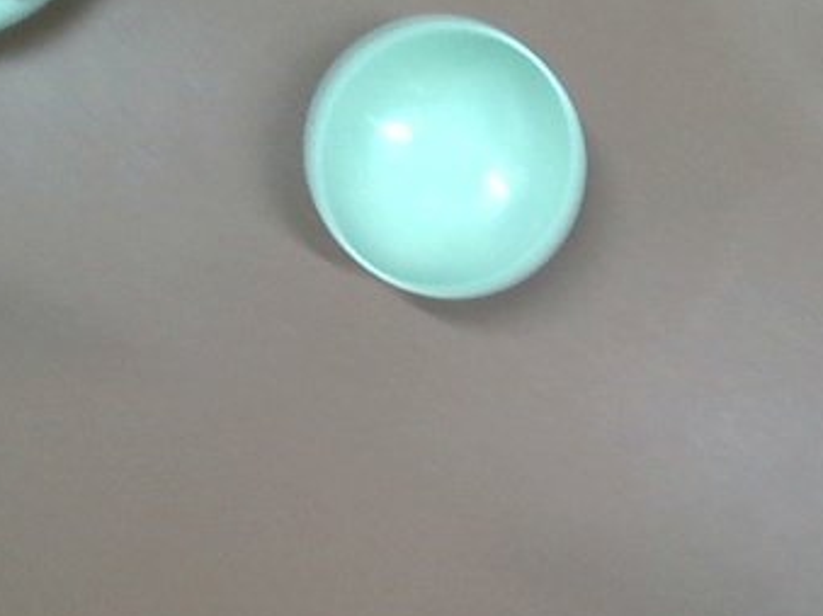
- Would you mind estimating how wide the pale green bowl is? Use cm.
= 13.6
- What depth would a depth sensor at the camera report for the pale green bowl? Use cm.
= 50.7
